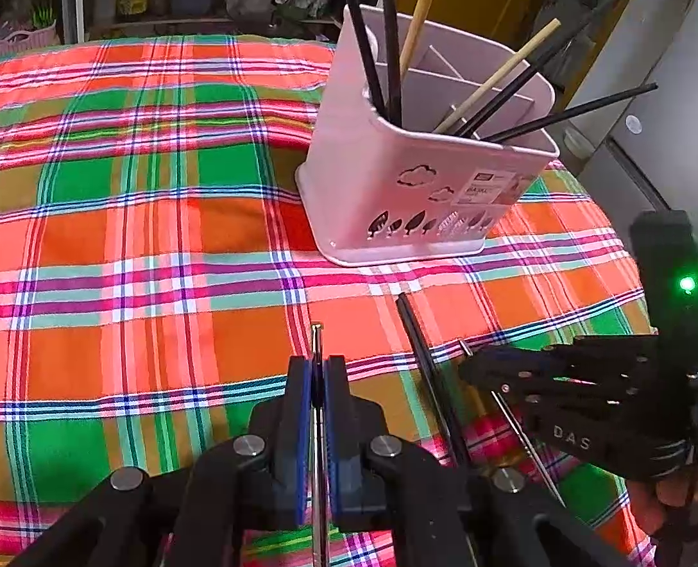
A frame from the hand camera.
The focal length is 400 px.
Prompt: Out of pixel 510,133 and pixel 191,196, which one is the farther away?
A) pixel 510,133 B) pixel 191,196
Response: B

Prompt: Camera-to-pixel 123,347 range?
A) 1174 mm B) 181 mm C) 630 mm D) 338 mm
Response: B

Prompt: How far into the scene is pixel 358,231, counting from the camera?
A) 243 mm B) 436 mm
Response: A

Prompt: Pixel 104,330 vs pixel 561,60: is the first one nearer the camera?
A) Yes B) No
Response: A

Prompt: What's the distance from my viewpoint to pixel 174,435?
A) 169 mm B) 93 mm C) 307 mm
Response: A

